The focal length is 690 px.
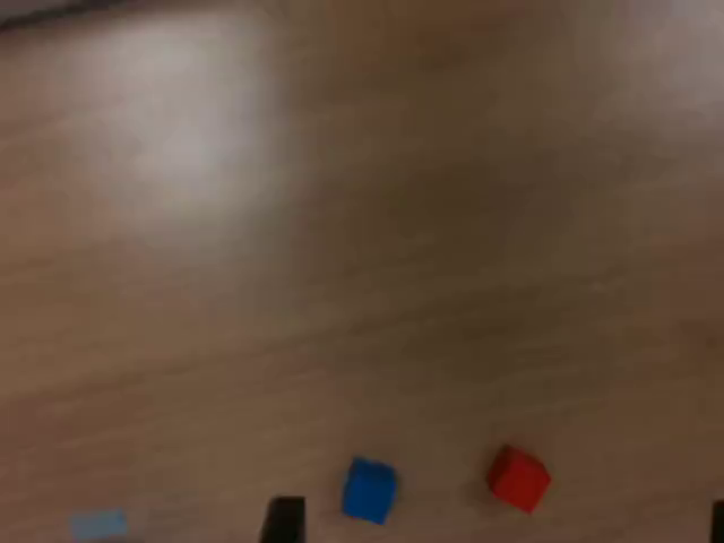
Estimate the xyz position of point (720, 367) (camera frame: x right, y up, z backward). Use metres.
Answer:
(0.215, -0.056, -0.418)

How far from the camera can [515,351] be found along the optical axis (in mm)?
417

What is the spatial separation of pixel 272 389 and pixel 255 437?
0.031 meters

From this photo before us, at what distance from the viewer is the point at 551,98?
400 mm

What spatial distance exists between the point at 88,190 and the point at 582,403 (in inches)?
12.53

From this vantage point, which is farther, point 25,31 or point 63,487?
point 63,487

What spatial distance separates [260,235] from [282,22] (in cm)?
12.2

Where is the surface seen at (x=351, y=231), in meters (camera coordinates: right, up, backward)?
(-0.006, 0.025, -0.408)

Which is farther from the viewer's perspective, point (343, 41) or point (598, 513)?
point (598, 513)

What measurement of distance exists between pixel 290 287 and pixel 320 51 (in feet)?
0.452

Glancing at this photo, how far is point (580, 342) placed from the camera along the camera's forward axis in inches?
16.39

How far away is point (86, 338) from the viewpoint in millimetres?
414

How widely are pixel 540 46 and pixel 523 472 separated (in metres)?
0.244

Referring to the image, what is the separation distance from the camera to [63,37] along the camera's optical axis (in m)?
0.396

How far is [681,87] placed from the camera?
39.9 cm

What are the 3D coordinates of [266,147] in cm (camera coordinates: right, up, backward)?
(-5.5, 7.3, -40.3)

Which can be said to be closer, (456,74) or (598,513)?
(456,74)

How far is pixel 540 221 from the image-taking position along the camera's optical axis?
0.408 m

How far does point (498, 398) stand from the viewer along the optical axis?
42.0cm

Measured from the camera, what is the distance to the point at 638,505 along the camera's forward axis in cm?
42.7

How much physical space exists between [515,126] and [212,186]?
7.08 inches
